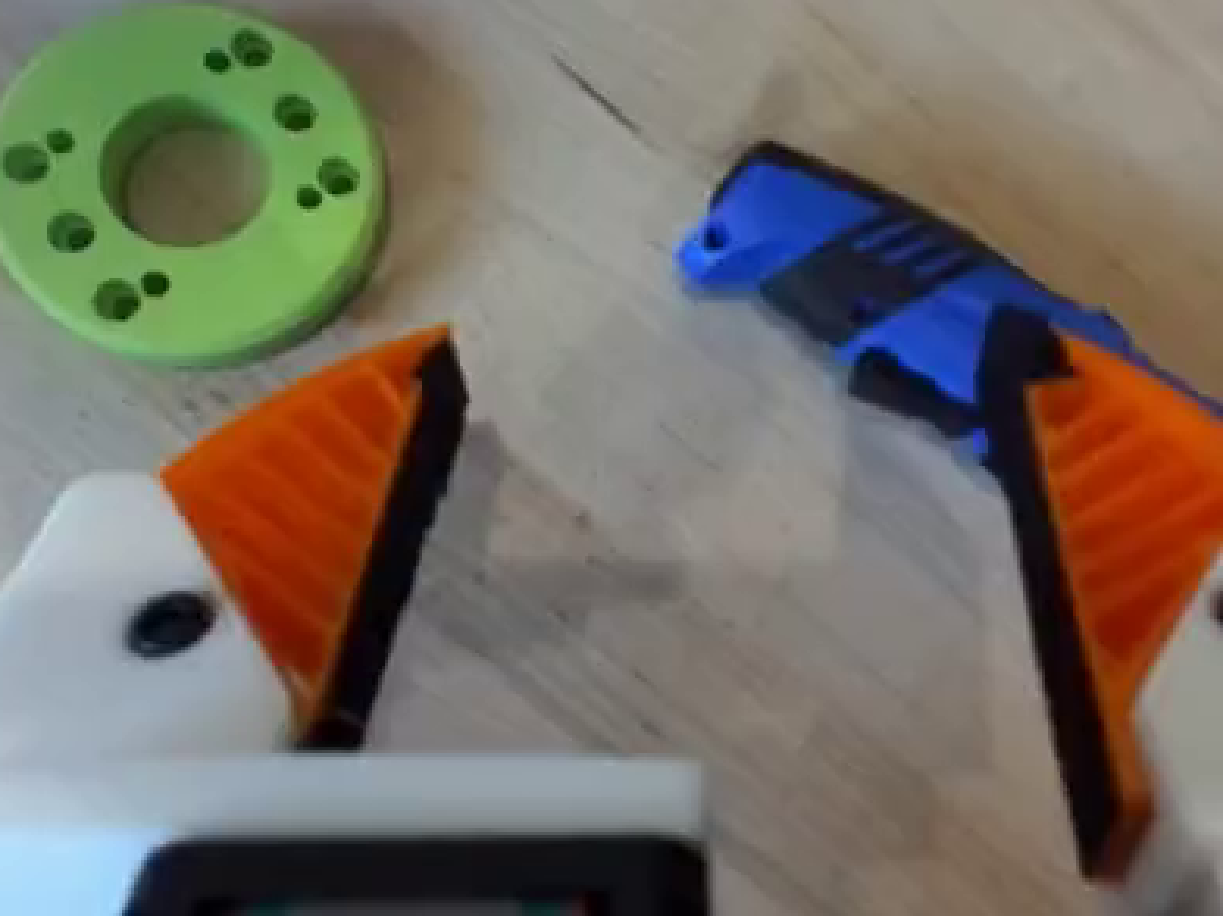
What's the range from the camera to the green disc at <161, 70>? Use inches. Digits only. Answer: 11.1
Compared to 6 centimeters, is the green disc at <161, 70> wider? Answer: Yes.
